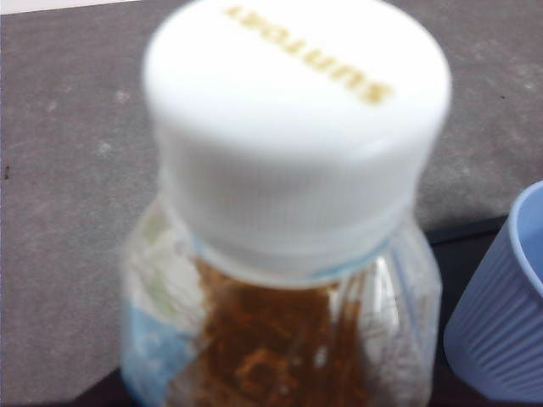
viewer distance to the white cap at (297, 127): 260 mm
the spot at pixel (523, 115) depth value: 371 mm
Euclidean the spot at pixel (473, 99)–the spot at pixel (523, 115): 47 mm
